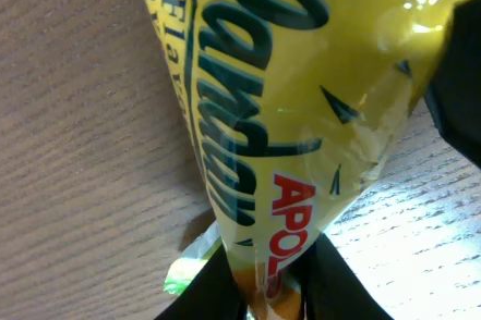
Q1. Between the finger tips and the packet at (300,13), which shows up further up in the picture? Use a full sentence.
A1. The packet at (300,13) is further up in the picture.

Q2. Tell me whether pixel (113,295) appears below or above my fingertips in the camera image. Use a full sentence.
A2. In the camera image, pixel (113,295) is below the fingertips.

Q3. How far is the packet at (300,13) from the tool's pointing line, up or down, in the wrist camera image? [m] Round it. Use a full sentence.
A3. For the arm to point straight at the packet at (300,13), its up/down shift in the gripper's own frame is 0.06 m up.

